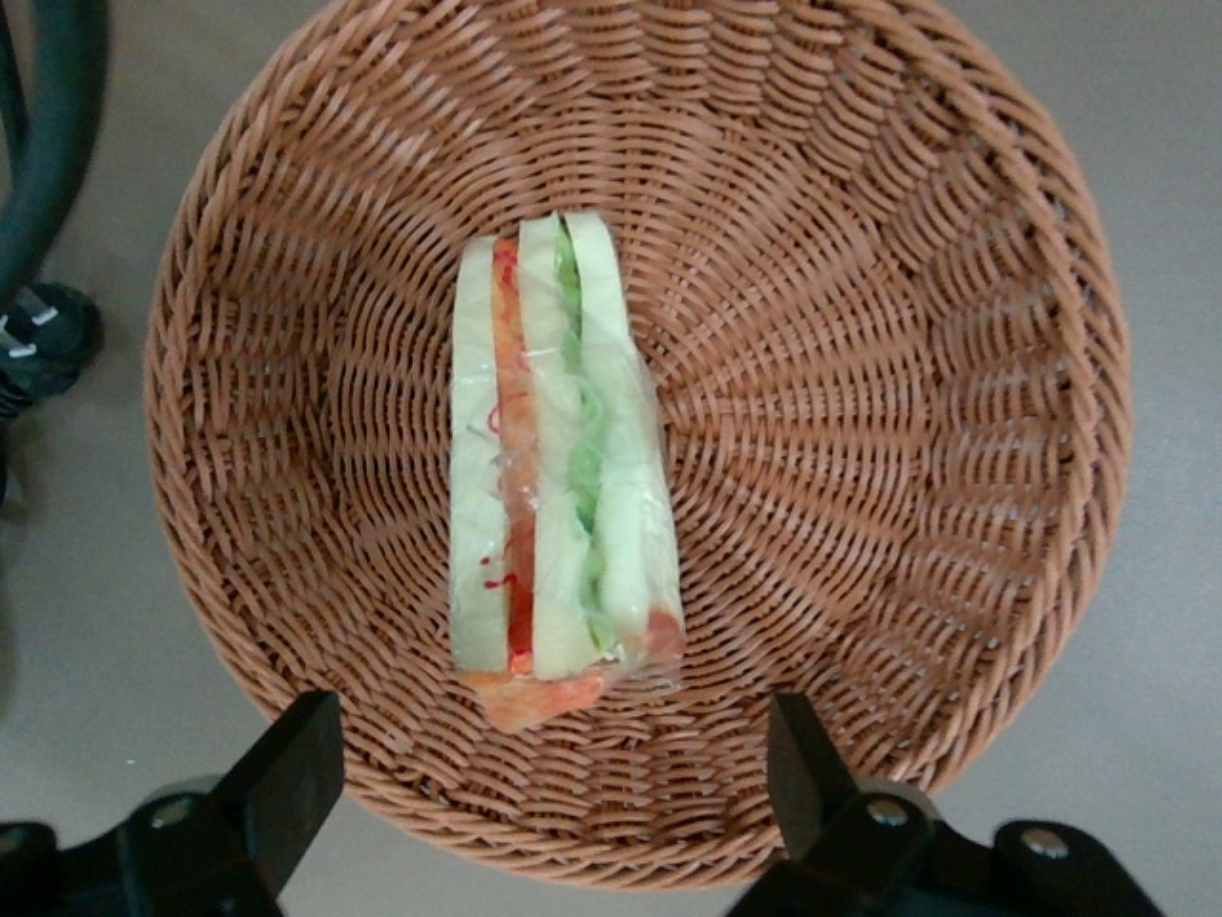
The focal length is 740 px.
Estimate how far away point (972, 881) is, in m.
0.097
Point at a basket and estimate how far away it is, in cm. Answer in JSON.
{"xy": [917, 383], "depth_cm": 24.5}
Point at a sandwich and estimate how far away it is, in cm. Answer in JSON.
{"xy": [554, 478], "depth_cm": 17.3}
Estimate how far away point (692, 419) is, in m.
0.257
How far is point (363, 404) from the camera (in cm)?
27.1
